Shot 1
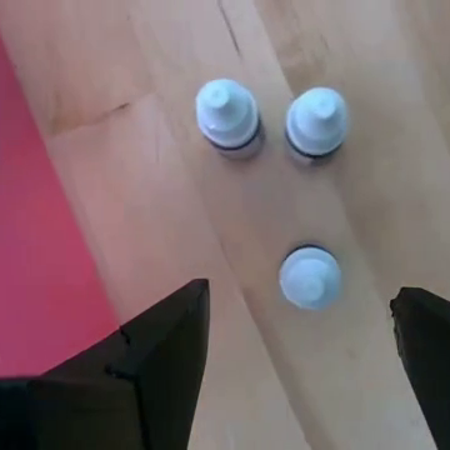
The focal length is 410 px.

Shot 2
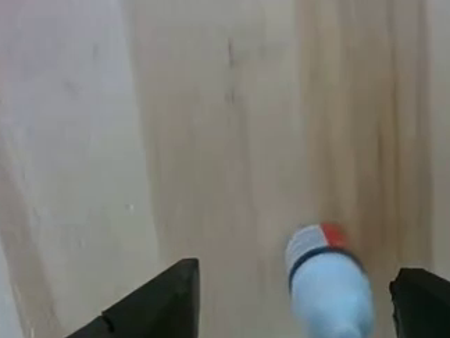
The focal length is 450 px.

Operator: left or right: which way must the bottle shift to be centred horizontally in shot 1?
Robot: left
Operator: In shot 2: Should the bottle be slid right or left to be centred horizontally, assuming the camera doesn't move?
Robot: left
